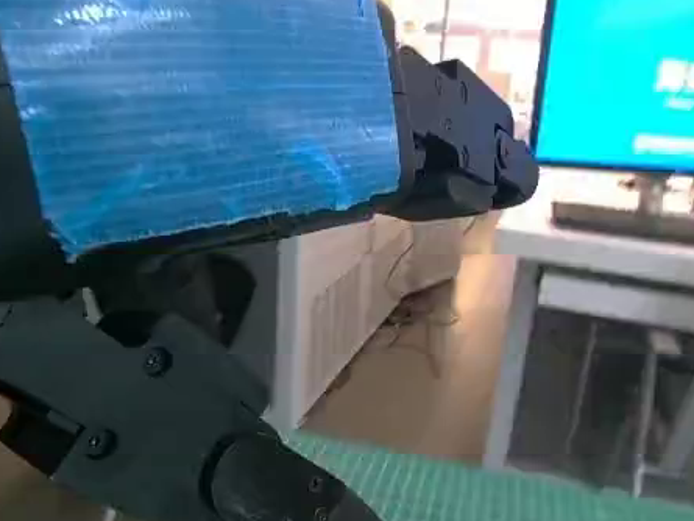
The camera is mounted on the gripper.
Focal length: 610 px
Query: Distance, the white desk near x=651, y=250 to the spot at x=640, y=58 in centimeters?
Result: approximately 35.8 cm
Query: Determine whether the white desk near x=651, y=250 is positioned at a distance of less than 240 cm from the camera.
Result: yep
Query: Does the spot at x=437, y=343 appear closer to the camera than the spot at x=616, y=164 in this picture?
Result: nope
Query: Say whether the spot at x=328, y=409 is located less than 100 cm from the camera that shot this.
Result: nope
